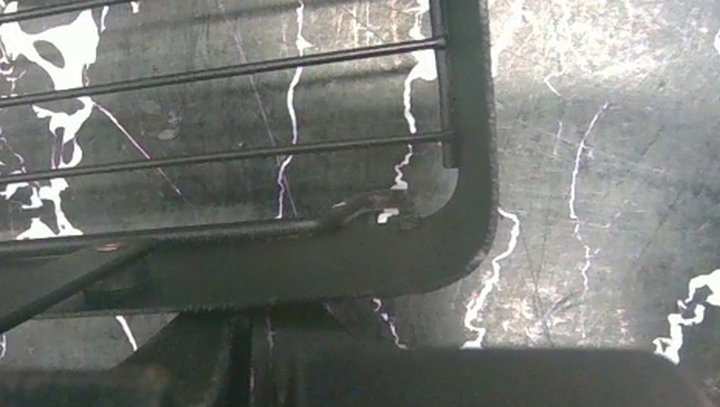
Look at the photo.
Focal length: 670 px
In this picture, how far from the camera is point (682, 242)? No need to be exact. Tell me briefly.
I'd say 0.16 m.
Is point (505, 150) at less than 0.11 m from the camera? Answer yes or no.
No
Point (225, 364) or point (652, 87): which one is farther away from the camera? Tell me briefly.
Point (652, 87).
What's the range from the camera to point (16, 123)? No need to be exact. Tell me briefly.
It's roughly 0.16 m from the lens.
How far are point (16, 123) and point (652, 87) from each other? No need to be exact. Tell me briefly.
Around 0.15 m, point to point.
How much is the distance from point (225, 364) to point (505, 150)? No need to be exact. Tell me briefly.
It's about 0.10 m.
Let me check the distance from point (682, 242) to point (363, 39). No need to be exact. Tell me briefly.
It's about 0.08 m.
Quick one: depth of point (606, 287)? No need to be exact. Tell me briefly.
It's roughly 0.16 m from the lens.
